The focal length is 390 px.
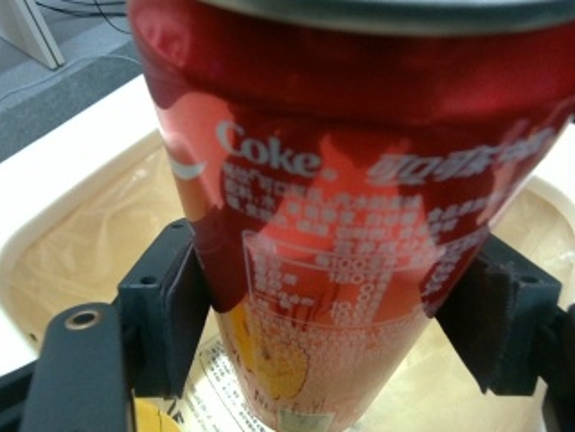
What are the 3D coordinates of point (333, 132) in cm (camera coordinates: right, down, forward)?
(0.5, -0.9, 4.0)

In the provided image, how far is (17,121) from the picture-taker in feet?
4.269

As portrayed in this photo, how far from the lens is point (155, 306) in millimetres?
70

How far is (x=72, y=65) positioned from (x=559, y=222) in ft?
5.646

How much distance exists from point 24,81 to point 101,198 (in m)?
1.641

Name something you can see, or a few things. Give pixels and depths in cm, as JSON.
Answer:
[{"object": "can", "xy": [358, 207], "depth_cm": 4.7}]

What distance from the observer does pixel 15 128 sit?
50.50 inches

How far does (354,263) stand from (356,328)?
18 millimetres

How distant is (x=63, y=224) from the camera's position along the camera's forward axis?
0.130 metres

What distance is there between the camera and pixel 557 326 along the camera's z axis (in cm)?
6.9

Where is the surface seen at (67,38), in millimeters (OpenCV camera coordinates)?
(-895, -721, 1580)

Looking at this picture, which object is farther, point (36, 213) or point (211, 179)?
point (36, 213)

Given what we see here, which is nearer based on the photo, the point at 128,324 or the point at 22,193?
the point at 128,324

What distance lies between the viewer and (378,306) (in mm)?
63

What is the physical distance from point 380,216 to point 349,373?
0.146ft

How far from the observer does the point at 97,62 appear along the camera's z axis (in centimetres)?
149.5

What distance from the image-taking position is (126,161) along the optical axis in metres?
0.140

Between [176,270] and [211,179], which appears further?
[176,270]
